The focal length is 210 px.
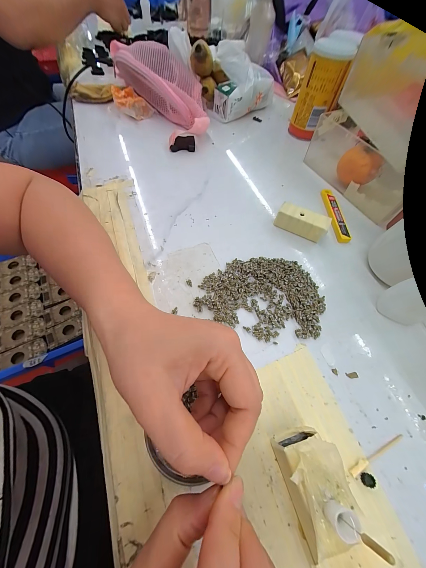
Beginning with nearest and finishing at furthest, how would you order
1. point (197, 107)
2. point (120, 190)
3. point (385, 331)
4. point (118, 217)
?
point (385, 331) → point (118, 217) → point (120, 190) → point (197, 107)

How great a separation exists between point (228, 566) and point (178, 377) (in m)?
0.076

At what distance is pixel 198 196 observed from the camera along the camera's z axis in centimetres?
32.4

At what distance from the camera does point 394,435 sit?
18.5 cm

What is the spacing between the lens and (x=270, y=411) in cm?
19.0

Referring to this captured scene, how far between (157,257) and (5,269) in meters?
0.545

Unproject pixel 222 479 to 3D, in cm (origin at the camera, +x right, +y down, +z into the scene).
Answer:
(0.5, 10.2, 11.1)

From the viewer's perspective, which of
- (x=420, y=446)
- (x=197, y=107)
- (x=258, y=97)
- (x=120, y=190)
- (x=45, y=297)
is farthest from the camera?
(x=45, y=297)

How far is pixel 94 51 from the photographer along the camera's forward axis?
0.565 metres

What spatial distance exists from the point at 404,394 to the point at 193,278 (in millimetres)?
238

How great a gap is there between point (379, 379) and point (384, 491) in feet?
0.278

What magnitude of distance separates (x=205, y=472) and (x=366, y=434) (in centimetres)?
16.0

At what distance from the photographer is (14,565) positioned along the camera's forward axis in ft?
0.578

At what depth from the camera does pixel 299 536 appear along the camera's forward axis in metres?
0.152

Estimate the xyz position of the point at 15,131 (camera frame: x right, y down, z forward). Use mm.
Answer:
(-622, -480, 675)

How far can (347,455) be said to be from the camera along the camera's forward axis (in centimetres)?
17.5

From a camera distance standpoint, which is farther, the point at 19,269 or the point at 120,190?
the point at 19,269

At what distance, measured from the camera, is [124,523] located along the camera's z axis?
151 mm

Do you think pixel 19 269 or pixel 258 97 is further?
pixel 19 269

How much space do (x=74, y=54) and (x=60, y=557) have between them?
0.982 metres

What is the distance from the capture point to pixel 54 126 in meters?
0.666

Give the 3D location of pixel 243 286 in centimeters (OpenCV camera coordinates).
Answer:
(3.5, 0.3, 24.5)

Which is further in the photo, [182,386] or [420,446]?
[420,446]
